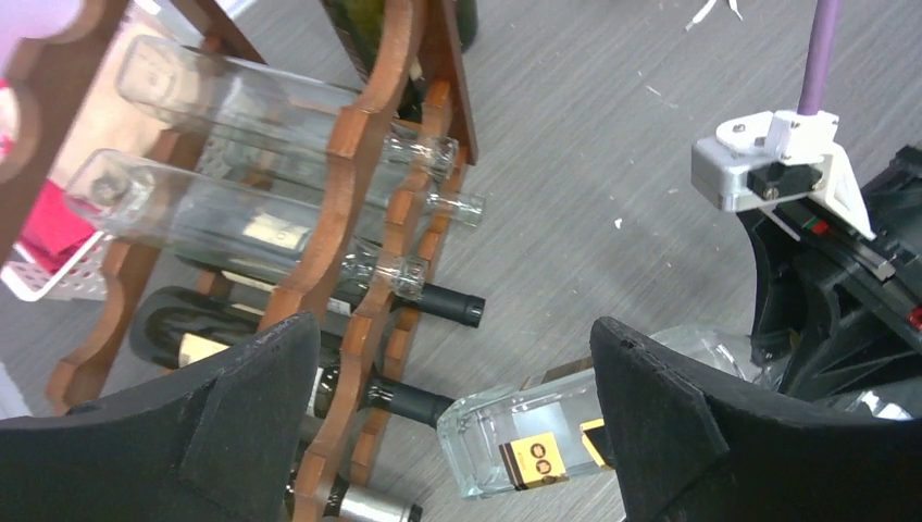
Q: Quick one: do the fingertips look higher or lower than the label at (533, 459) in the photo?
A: In the photo, the fingertips appear higher than the label at (533, 459).
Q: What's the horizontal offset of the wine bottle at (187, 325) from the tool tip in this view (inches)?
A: Should be 9.4 in to the left.
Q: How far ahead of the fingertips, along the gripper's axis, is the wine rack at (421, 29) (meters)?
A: Looks like 0.200 m.
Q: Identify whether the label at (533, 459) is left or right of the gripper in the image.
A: I'd say right.
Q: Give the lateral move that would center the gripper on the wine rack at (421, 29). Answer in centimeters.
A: My estimate is 2.1 cm to the left.
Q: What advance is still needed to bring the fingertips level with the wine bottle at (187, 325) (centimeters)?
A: I'd say 14.0 cm.
